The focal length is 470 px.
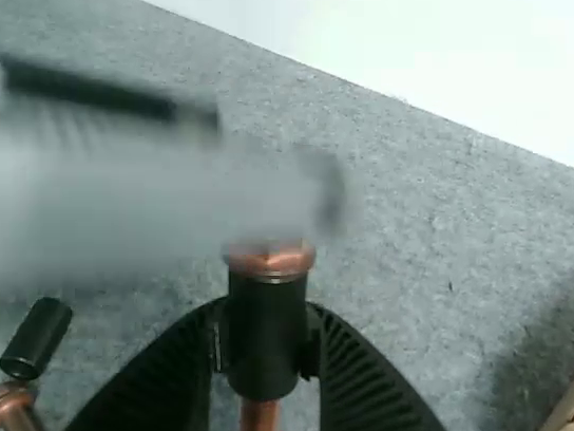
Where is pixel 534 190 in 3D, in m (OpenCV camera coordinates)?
(0.195, -0.020, 0.375)

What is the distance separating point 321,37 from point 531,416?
0.387 metres

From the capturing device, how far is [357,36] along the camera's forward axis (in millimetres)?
463

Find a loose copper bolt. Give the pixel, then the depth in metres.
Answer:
(3, 410), 0.188 metres

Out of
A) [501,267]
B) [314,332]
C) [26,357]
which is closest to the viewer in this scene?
[314,332]

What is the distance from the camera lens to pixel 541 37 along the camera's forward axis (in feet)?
1.250

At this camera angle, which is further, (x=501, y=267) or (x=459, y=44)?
(x=459, y=44)

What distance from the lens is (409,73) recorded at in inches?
17.80

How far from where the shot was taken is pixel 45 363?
209 mm

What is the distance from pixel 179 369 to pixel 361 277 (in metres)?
0.196

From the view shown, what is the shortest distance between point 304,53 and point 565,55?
0.242 metres

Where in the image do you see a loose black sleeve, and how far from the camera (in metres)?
(35, 338), 0.208 metres

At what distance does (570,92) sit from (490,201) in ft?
0.404

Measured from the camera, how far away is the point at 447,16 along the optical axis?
411 mm

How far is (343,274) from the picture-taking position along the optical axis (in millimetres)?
280

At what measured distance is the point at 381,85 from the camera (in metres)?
0.474

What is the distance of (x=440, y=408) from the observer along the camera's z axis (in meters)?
0.222

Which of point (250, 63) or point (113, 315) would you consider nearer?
point (113, 315)

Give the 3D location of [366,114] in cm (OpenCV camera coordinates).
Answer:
(7.3, -9.3, 43.9)
